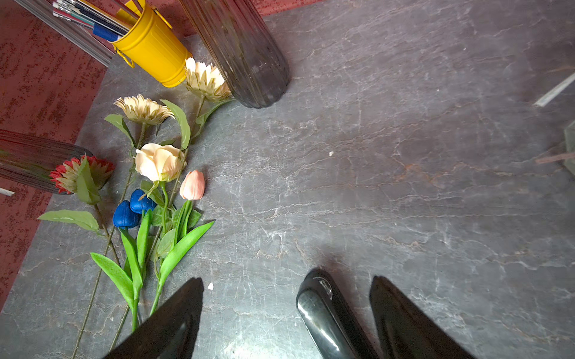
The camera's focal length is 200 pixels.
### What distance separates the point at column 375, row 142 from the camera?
I'd say 26.3 centimeters.

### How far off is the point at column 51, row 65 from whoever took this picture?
Roughly 52.2 centimeters from the viewpoint.

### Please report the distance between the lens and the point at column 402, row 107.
Somewhere near 26.4 centimeters.

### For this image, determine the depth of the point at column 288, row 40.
I'd say 36.8 centimeters.

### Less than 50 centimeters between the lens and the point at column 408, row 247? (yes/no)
Yes

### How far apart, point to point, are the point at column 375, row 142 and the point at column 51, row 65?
Approximately 79.9 centimeters.

